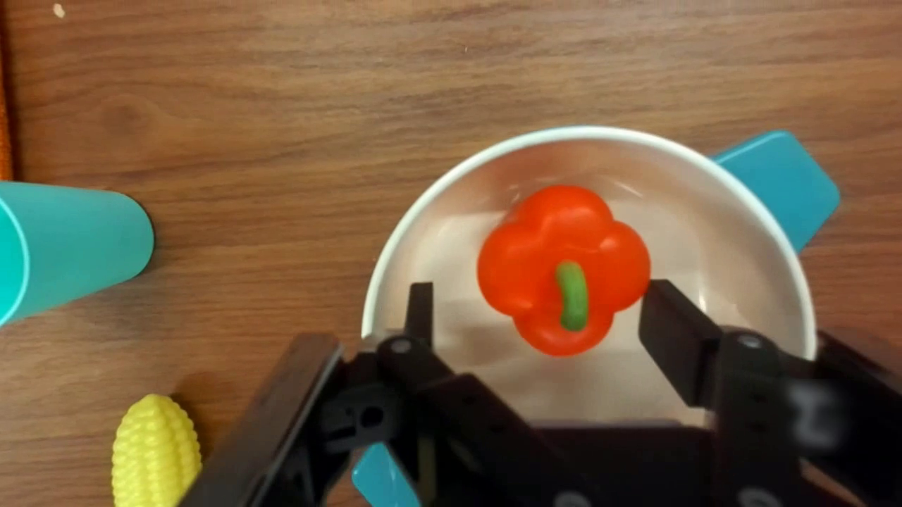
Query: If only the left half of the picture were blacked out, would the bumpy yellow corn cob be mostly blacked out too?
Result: Yes.
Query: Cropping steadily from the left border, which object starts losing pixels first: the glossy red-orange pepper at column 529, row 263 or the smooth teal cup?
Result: The smooth teal cup.
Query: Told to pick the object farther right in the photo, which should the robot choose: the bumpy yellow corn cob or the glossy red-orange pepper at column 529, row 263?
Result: The glossy red-orange pepper.
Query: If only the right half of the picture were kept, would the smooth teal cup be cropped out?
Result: Yes.
